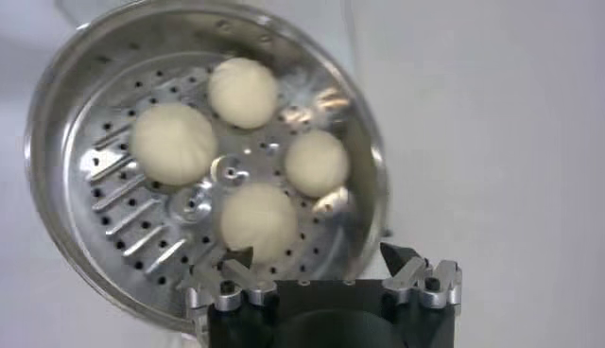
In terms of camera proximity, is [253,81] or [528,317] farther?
[528,317]

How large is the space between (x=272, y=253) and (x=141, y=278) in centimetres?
11.2

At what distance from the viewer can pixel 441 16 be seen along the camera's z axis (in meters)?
0.505

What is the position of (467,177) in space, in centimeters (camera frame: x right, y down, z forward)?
(23.5, -0.3, 44.9)

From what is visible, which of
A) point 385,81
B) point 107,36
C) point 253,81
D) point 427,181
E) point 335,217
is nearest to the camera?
point 107,36

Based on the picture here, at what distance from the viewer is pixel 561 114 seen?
0.355m

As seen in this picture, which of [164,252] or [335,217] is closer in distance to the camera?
[164,252]

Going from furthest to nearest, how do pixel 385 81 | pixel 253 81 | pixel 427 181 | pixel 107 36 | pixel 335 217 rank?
1. pixel 385 81
2. pixel 427 181
3. pixel 335 217
4. pixel 253 81
5. pixel 107 36

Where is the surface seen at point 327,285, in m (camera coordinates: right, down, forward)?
(0.012, 0.055, 0.164)

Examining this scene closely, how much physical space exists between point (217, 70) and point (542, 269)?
0.422 m

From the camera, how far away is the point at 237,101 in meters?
0.311

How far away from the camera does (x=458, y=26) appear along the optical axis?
1.569ft

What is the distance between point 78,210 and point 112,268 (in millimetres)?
54

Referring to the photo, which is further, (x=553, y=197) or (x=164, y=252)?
(x=553, y=197)

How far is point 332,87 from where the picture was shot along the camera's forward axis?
0.357m

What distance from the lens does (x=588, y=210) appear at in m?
0.327

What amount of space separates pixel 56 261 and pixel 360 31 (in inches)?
25.83

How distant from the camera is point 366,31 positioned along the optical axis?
25.97 inches

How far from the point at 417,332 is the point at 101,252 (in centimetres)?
24.1

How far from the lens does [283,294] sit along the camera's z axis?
157mm

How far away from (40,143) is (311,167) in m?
0.229

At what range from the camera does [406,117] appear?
559 millimetres

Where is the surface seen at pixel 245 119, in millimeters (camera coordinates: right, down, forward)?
(-62, -62, 322)
